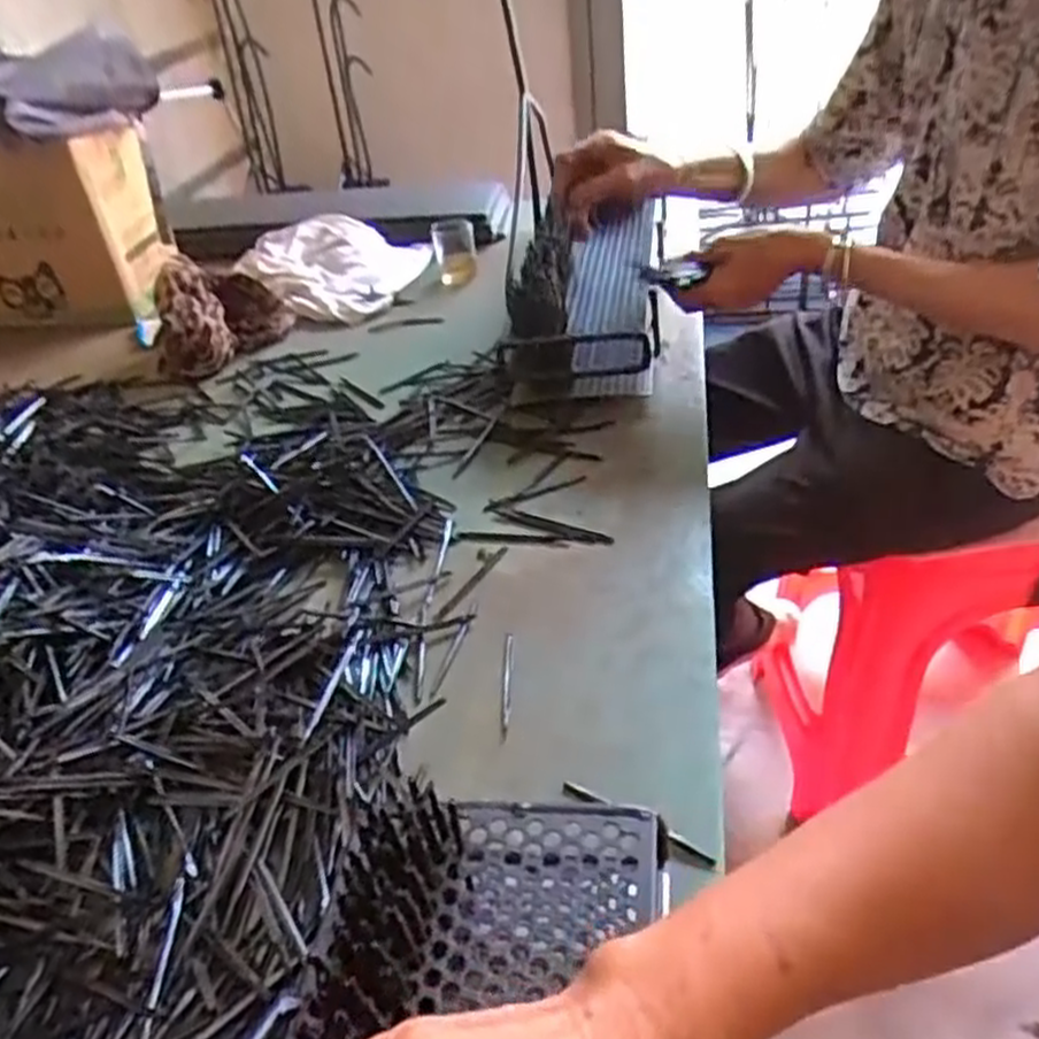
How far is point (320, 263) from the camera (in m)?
1.217
